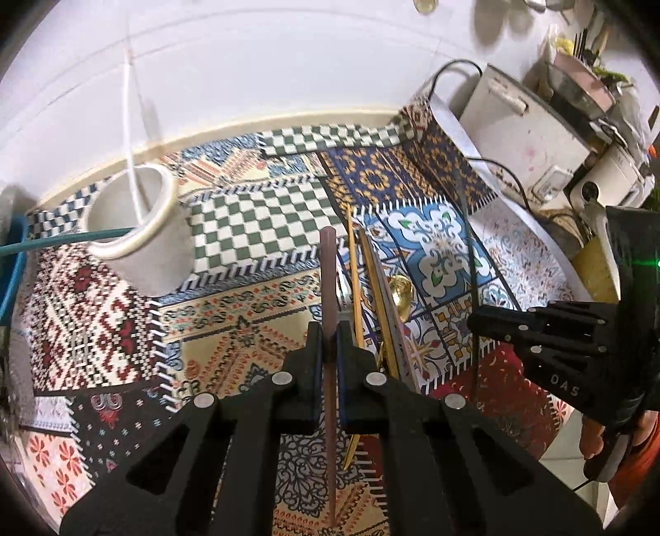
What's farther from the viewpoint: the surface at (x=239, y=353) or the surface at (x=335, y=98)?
the surface at (x=335, y=98)
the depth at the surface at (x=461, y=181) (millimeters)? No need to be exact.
~316 mm
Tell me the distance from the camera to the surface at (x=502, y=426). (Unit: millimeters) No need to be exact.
~188 mm
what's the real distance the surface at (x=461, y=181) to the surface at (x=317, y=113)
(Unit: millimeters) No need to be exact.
~233 mm
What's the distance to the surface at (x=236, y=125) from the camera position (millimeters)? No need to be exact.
~292 mm
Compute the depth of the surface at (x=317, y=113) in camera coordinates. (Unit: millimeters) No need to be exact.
~330 mm
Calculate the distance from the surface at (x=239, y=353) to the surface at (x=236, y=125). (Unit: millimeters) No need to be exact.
~288 mm
